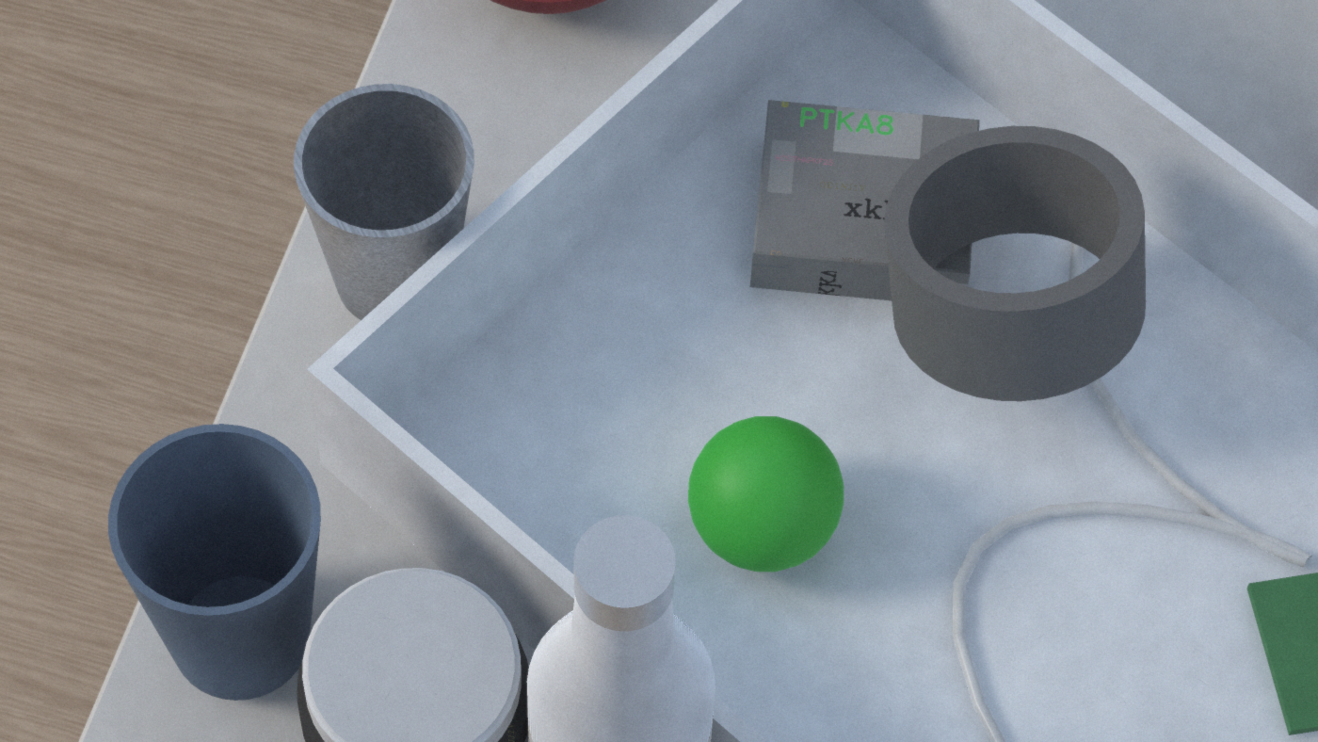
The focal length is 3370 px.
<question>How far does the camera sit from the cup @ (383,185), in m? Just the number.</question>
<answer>1.28</answer>
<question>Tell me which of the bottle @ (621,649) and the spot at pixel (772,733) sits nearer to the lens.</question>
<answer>bottle @ (621,649)</answer>
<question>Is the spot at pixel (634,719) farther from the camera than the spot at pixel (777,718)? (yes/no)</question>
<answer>No.</answer>
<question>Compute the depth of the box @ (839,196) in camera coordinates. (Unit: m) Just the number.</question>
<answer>1.29</answer>
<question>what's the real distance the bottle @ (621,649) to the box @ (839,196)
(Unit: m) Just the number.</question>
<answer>0.32</answer>
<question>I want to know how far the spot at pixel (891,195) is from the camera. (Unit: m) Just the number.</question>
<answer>1.23</answer>
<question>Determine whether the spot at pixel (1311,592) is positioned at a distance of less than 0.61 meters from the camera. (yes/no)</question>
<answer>No.</answer>
